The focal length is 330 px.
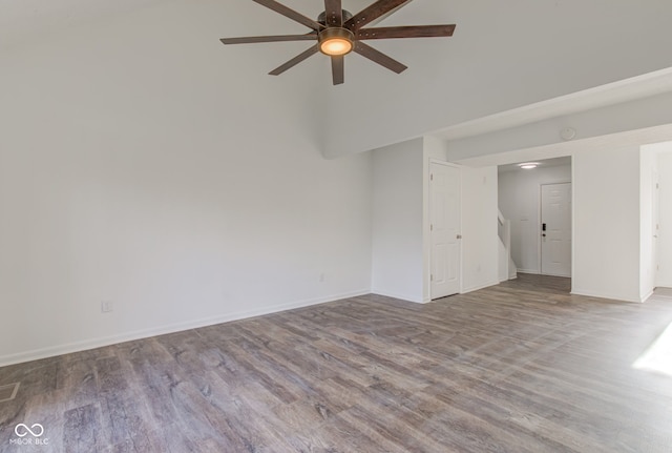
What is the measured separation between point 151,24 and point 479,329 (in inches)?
194

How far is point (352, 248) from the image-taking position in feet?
17.9

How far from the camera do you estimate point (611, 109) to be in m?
3.39

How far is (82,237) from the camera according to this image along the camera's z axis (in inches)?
126

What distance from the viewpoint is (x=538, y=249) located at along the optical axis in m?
7.69

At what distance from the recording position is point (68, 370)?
276 centimetres

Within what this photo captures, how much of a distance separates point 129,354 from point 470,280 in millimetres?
5014

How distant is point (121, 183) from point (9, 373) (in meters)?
1.87

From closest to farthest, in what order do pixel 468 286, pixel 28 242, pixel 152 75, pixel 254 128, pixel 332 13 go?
pixel 332 13 → pixel 28 242 → pixel 152 75 → pixel 254 128 → pixel 468 286

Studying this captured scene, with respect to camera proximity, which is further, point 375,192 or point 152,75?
point 375,192

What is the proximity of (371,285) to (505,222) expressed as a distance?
3.57 m

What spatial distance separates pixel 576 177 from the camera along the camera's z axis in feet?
18.0

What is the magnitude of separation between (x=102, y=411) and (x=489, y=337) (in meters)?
3.39

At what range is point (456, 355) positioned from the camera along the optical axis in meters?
2.96

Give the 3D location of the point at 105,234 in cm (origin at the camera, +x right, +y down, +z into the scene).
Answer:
(-234, 9, 331)

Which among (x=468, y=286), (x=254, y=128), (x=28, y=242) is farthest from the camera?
(x=468, y=286)

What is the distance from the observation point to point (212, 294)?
158 inches

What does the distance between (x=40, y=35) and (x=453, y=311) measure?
530 cm

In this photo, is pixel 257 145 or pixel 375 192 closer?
pixel 257 145

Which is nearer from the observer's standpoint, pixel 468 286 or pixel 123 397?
pixel 123 397

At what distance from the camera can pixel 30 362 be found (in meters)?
2.92

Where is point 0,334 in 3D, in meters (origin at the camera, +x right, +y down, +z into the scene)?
(-2.93, 0.95, 2.85)

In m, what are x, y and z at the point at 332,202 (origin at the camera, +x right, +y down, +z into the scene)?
(-0.06, -0.39, 5.21)
